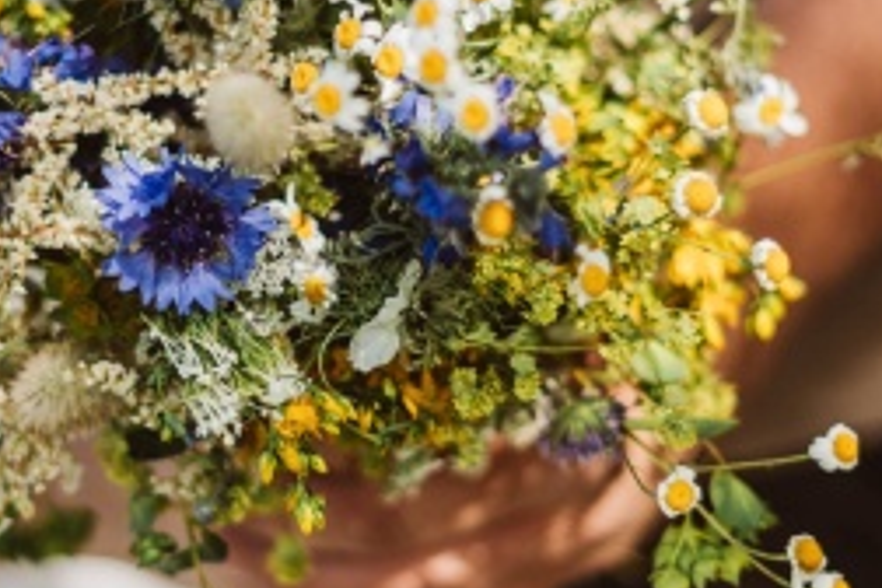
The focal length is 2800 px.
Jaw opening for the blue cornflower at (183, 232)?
40 millimeters
